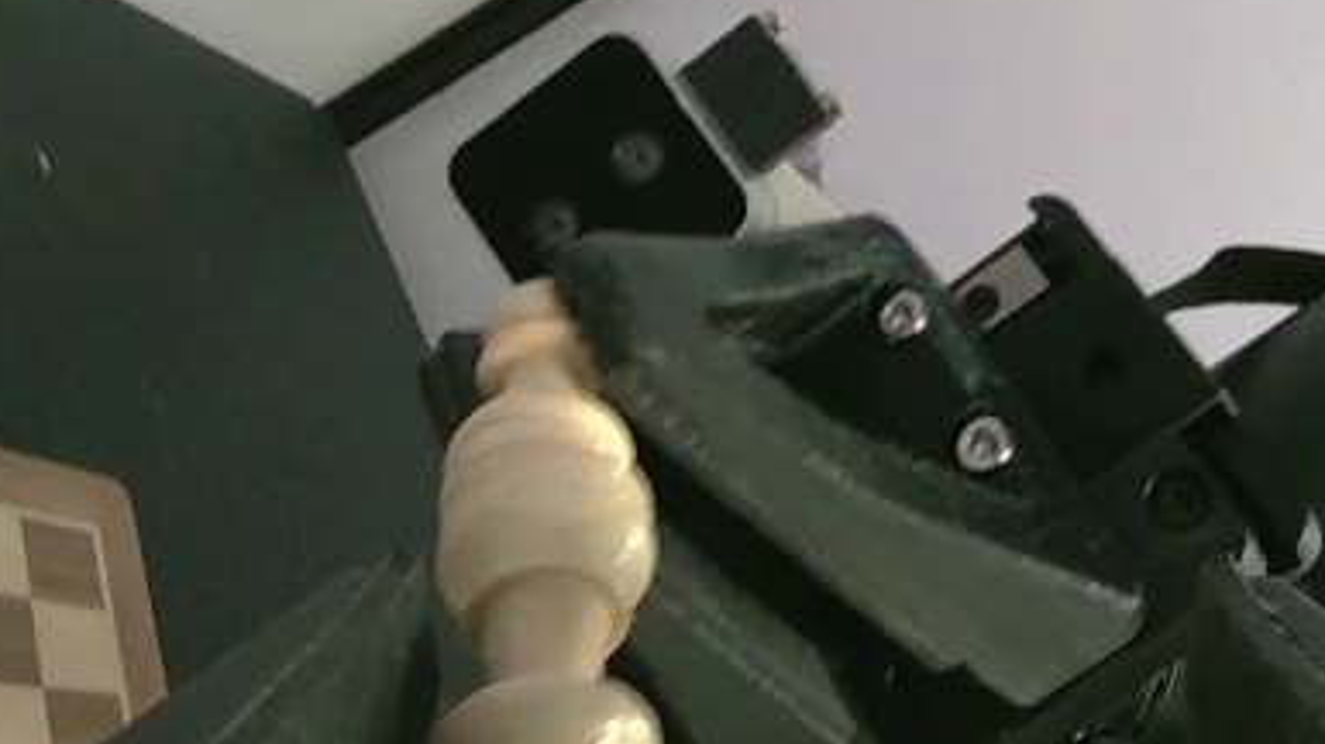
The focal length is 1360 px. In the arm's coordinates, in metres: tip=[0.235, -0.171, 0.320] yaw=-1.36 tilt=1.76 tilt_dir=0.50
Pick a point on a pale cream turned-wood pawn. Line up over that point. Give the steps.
Pale cream turned-wood pawn: at (545, 549)
Going straight down, the gripper lands: below the image
Offset right in the image: about -0.016 m
Offset up in the image: about 0.001 m
Image right, in the arm's axes = (cos(yaw), sin(yaw)) = (cos(-1.36), sin(-1.36)) = (0.209, -0.978)
Image up, in the arm's axes = (-sin(yaw), cos(yaw)) = (0.978, 0.209)
Move = offset right * image right + offset up * image up = -0.016 * (0.209, -0.978) + 0.001 * (0.978, 0.209) = (-0.002, 0.016) m
Target = tip + move = (0.235, -0.171) + (-0.002, 0.016) = (0.233, -0.155) m
Distance to move = sqrt((-0.002)^2 + 0.016^2) = 0.016 m
Lined up to begin with (within 0.02 m)? 0.016 < 0.02, so yes
